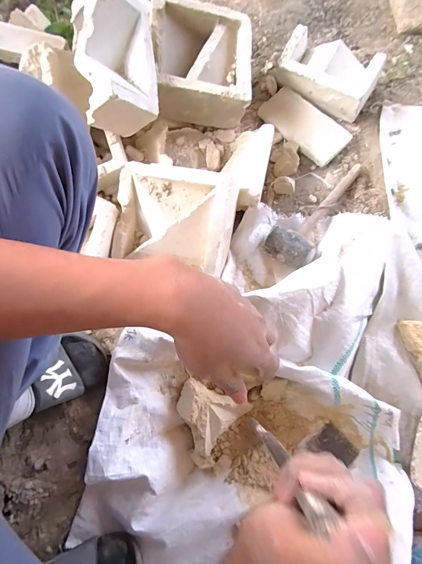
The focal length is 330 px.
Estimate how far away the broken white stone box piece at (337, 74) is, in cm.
73.2
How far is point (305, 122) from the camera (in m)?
0.73
